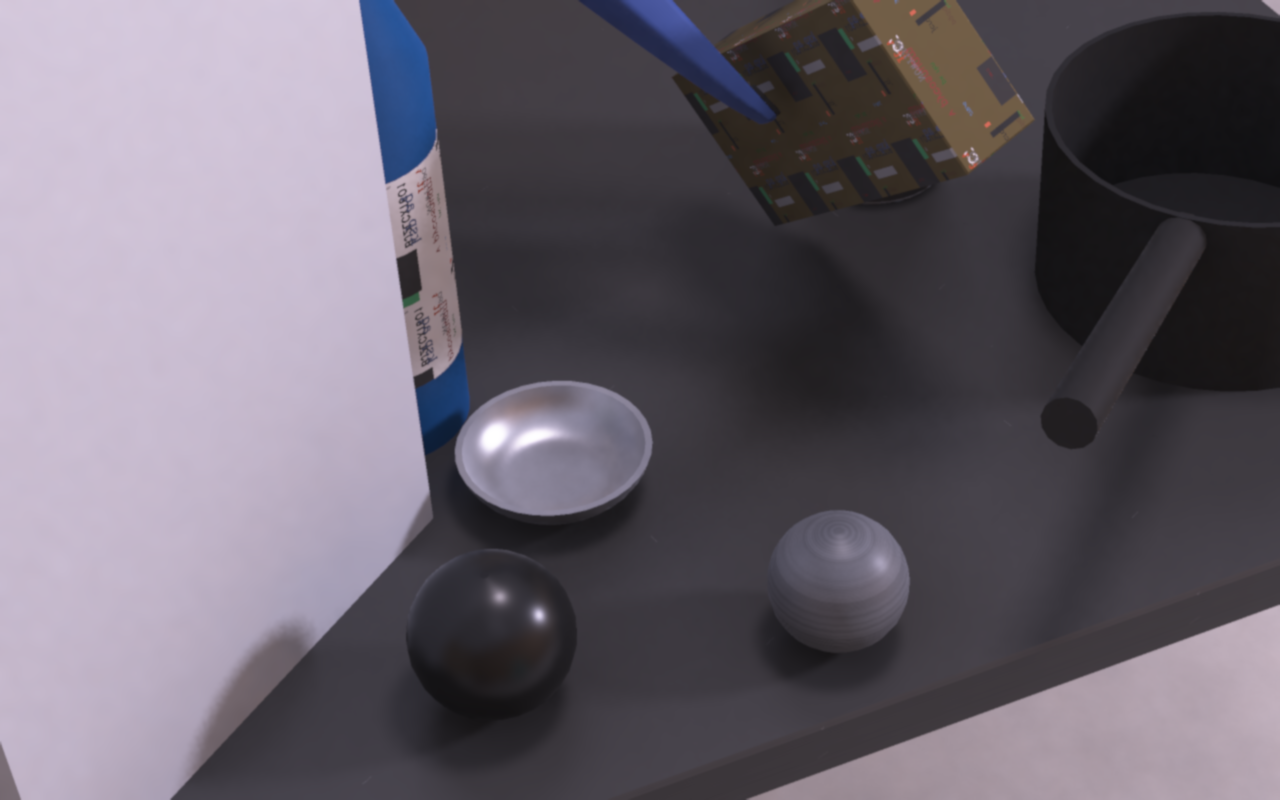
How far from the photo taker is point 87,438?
29.49 inches

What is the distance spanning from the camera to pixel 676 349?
105.2cm

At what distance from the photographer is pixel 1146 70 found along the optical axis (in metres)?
1.09

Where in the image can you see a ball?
(491, 634)

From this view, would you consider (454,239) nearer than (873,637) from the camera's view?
No

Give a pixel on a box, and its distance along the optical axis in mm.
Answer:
[860,102], 916 mm

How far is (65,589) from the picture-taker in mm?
765

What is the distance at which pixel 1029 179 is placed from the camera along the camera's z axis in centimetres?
114.0

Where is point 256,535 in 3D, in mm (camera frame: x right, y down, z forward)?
(-146, 52, 858)

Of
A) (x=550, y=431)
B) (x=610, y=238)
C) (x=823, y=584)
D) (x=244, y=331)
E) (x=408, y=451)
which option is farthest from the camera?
(x=610, y=238)

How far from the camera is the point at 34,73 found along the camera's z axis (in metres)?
0.67

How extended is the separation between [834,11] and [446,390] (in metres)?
0.25

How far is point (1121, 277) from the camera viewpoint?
1.00 metres

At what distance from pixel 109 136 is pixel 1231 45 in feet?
1.95

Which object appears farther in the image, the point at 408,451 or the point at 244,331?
the point at 408,451

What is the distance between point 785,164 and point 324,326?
25.7 centimetres

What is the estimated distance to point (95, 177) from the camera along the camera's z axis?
2.328 feet

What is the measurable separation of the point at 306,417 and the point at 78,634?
0.13 metres

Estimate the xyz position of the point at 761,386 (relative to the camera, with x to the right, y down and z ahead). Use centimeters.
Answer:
(5.6, -0.6, 103.0)
